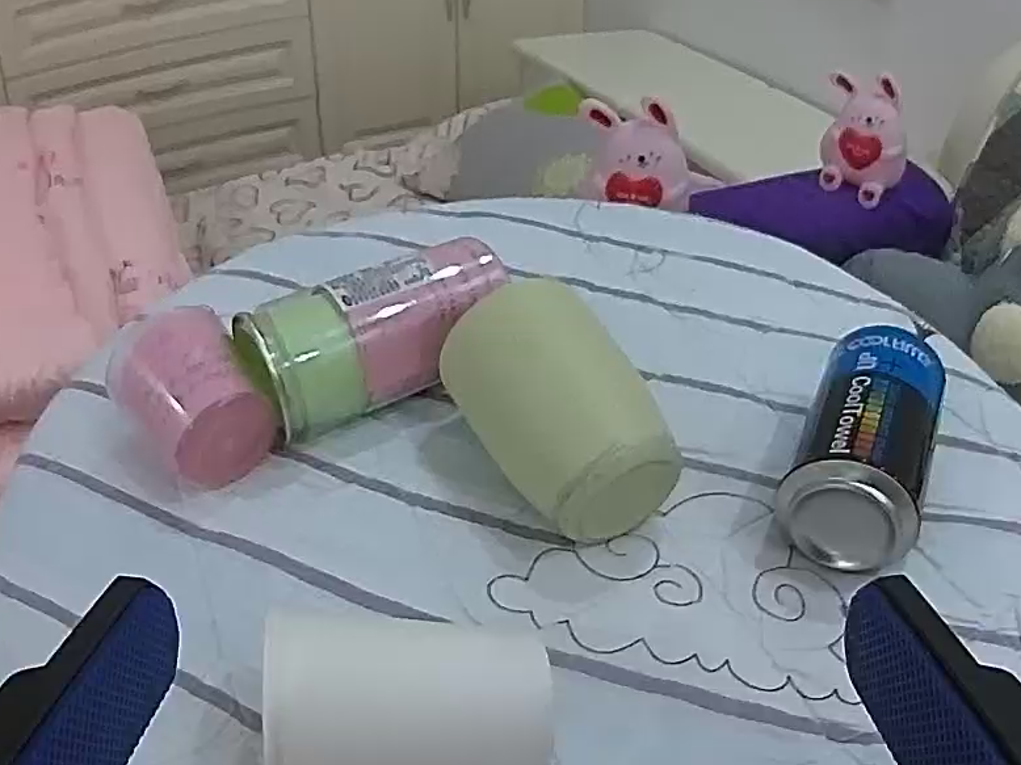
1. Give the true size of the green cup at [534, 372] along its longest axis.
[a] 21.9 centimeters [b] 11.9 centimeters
[b] 11.9 centimeters
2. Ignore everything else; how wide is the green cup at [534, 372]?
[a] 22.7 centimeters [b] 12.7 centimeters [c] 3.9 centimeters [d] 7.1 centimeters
[d] 7.1 centimeters
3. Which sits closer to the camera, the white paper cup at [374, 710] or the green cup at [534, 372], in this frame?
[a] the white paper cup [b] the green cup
[a] the white paper cup
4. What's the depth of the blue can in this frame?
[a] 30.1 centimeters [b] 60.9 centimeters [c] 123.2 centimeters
[a] 30.1 centimeters
